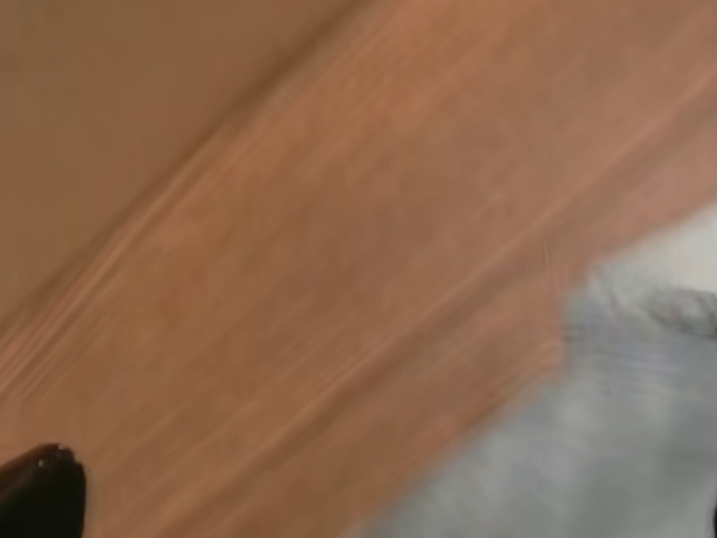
How far away from the viewer does pixel <158, 500> sit in millimeters?
336 millimetres
How do pixel <35, 329> and pixel <50, 526> compare, which is closer to the camera?
Pixel <50, 526>
closer one? pixel <63, 245> / pixel <530, 132>
Pixel <530, 132>
Is pixel <385, 18> less than 140 millimetres out from the lens?
No
What's the straight distance from pixel <35, 329> over to pixel <305, 260> in millimeters?
182 millimetres
